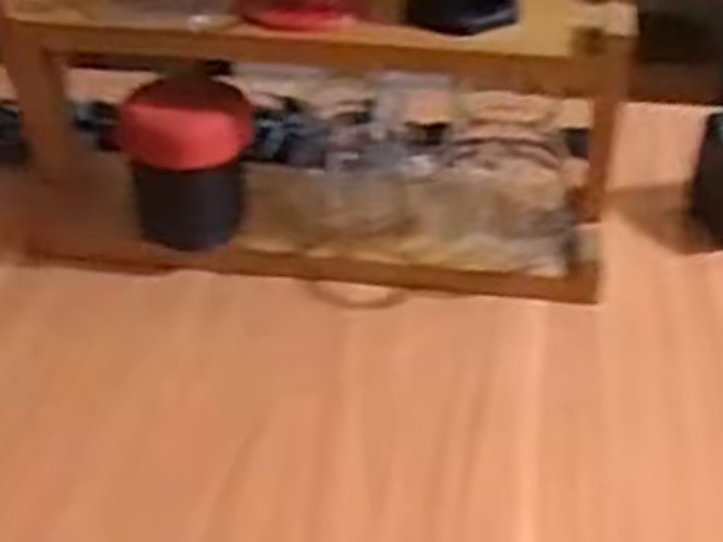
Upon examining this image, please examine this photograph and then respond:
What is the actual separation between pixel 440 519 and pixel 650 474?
132 millimetres

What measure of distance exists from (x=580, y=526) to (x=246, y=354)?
0.822 feet

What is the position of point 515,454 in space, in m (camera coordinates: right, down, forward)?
(0.095, 0.113, 0.745)

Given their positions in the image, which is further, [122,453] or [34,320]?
[34,320]

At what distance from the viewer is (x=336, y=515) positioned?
70.1cm

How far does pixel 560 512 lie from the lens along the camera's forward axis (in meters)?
0.708

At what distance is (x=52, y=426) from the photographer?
0.757m

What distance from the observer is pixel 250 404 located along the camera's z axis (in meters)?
0.773

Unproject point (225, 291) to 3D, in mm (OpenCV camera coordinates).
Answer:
(-99, 15, 866)

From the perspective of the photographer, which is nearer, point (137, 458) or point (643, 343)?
point (137, 458)

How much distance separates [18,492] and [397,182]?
0.370 metres

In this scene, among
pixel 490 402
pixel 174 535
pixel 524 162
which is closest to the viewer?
pixel 174 535

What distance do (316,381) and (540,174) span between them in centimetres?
23.5

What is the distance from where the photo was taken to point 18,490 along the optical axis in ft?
2.340

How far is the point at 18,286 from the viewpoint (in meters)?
0.871

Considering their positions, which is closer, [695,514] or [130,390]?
[695,514]

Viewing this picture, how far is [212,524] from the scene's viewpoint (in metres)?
0.697

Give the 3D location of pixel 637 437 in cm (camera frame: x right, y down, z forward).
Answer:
(17.1, 10.3, 75.3)

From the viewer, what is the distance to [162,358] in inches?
31.98

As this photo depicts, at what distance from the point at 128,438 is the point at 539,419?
0.261 m

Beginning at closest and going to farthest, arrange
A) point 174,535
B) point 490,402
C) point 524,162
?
point 174,535, point 490,402, point 524,162

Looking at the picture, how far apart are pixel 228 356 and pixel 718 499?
32.4 centimetres

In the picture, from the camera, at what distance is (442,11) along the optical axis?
806 millimetres
